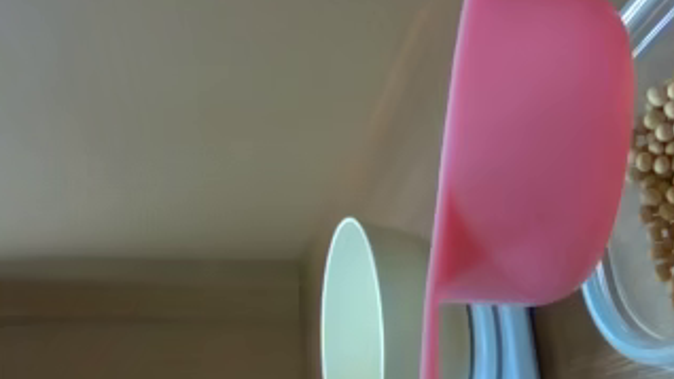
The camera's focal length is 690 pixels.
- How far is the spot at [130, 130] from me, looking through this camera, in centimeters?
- 85 cm
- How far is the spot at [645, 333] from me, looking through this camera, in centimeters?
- 21 cm
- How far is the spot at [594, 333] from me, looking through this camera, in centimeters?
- 35 cm
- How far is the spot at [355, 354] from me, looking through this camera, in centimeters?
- 52 cm
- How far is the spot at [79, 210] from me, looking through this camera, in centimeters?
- 103 cm
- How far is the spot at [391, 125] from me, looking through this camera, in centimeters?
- 74 cm
